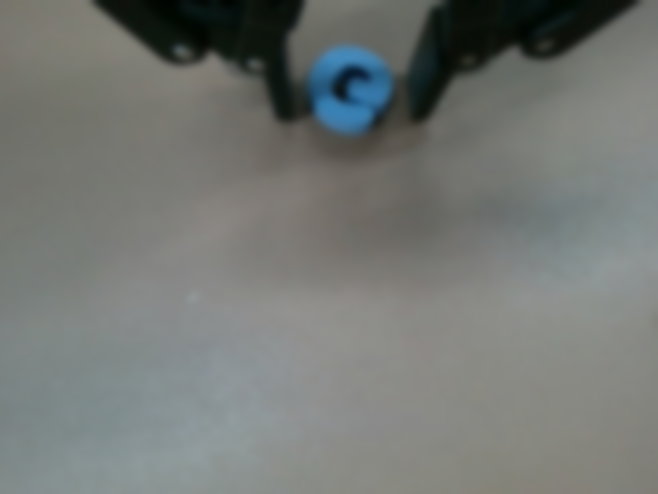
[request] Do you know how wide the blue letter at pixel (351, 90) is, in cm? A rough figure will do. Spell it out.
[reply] three centimetres
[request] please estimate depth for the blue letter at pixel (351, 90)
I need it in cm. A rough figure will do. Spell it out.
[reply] fifteen centimetres
